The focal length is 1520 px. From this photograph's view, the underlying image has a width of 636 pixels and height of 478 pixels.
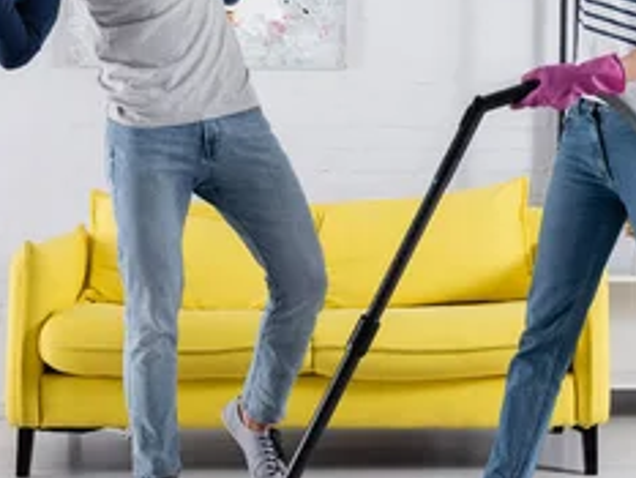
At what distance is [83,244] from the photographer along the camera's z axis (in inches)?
166

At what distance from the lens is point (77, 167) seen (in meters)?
4.94

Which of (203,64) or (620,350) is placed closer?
(203,64)

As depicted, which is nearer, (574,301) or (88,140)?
(574,301)

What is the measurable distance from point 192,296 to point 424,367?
32.1 inches

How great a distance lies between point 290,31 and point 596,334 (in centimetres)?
158

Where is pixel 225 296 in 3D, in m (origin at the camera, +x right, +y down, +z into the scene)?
(-0.26, 0.16, 4.27)

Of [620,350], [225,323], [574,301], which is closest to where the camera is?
[574,301]

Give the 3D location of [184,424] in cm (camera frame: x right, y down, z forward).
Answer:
(-32, 45, 377)

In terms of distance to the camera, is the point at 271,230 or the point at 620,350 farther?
the point at 620,350

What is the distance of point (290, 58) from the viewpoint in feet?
16.0

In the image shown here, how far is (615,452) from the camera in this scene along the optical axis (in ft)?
13.6

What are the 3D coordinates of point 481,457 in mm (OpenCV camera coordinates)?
(435, 579, 4033)

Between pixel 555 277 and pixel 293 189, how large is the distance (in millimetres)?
568

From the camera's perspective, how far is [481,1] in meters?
4.86

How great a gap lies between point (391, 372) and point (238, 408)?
1.94 ft

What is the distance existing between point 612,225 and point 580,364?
0.97 metres

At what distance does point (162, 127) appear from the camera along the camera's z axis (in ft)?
9.84

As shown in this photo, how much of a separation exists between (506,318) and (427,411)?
307 millimetres

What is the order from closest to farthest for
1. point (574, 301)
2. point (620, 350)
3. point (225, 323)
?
point (574, 301), point (225, 323), point (620, 350)

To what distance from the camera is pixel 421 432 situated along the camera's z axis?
4.39 meters

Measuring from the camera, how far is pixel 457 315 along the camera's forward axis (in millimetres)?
3858

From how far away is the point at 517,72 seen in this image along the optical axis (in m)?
4.84
